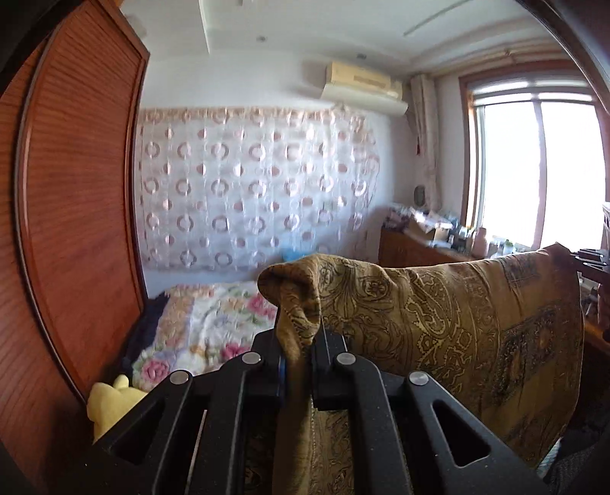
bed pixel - x=214, y=320
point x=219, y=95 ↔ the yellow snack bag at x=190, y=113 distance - not in frame
